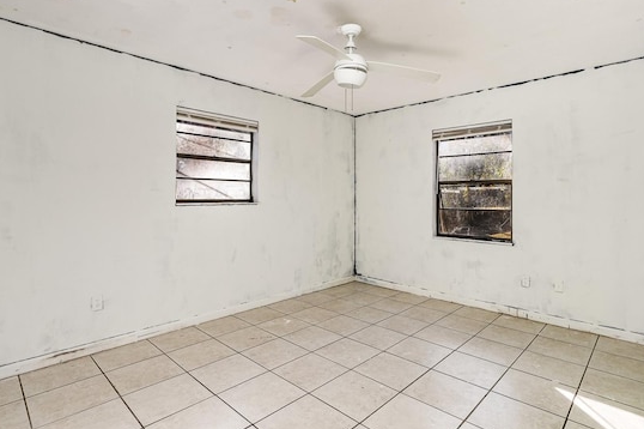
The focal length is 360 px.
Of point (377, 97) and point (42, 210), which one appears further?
point (377, 97)

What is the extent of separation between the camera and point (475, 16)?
242 cm

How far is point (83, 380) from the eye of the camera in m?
2.65

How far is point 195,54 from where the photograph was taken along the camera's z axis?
3181 millimetres

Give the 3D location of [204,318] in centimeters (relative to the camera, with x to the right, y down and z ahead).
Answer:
(-122, 107, 381)

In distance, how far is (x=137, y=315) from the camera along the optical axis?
3335 mm

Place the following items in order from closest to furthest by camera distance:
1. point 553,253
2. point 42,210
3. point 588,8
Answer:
point 588,8 < point 42,210 < point 553,253

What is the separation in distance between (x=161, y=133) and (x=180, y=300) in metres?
1.64

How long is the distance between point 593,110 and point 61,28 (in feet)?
15.2

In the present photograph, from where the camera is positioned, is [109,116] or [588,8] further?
[109,116]

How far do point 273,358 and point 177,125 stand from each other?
2443mm

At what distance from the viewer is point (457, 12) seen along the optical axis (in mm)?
2376

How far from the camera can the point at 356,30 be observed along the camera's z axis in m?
2.51

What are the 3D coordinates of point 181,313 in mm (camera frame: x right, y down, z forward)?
(-1397, 979, 3647)

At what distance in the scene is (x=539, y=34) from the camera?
2666 mm

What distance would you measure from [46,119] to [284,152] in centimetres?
239

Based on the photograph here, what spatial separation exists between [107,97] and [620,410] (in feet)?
14.3

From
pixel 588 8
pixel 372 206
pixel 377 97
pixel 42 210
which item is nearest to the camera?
pixel 588 8

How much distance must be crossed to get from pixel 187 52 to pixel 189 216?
1.55 m

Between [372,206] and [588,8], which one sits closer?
[588,8]

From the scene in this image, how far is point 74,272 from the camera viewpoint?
9.78 ft

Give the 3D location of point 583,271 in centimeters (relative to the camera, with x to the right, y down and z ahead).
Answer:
(256, 55, 344)

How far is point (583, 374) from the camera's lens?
103 inches
